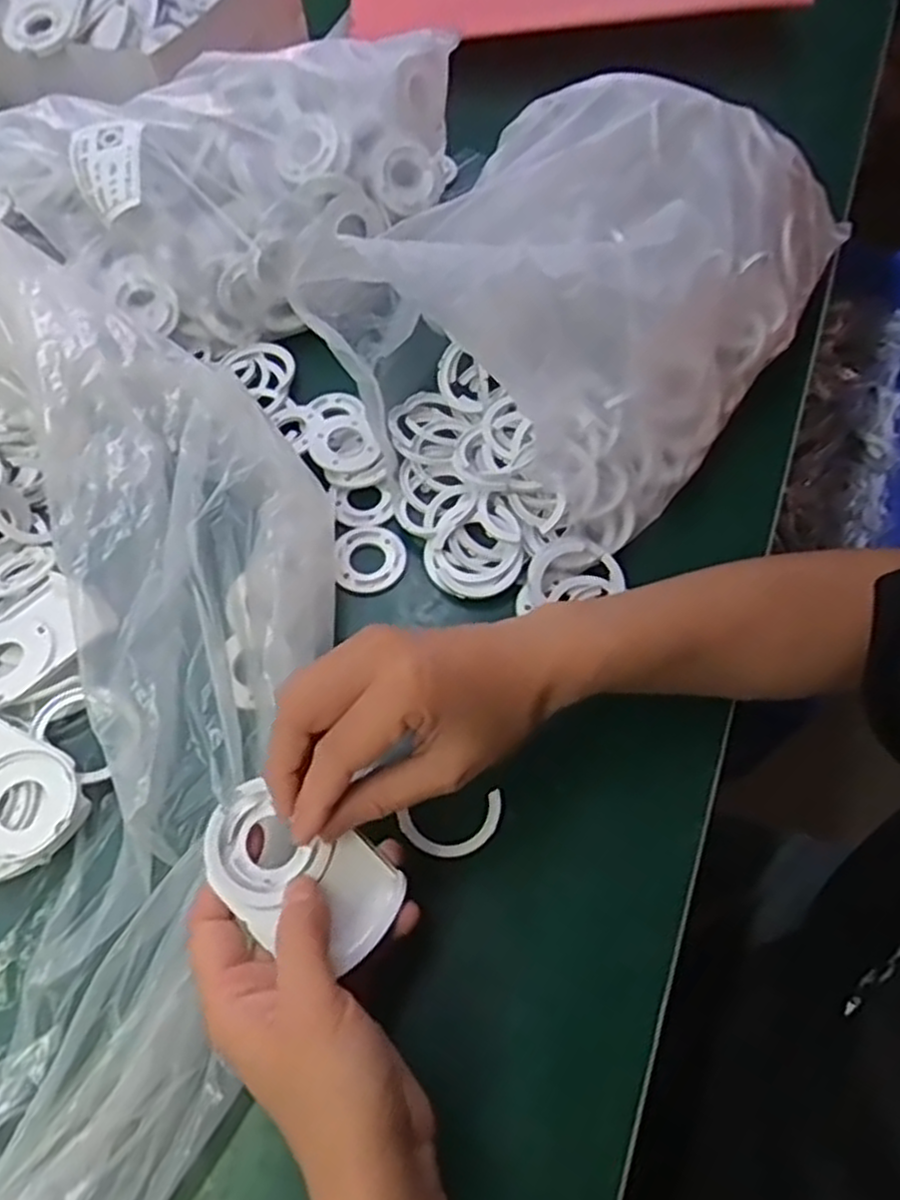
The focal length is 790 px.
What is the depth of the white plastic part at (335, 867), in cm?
32.9
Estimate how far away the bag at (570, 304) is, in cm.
47.4
